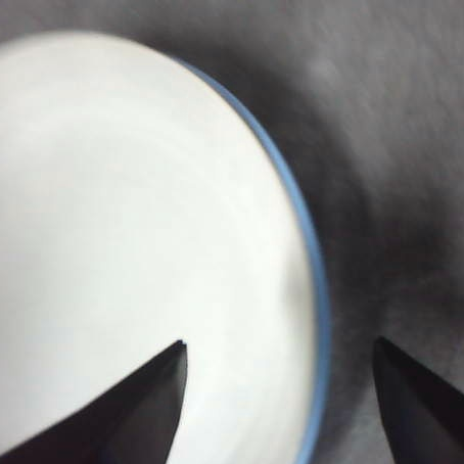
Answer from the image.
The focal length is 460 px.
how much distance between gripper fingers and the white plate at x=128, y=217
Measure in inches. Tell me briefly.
3.8 inches in a straight line.
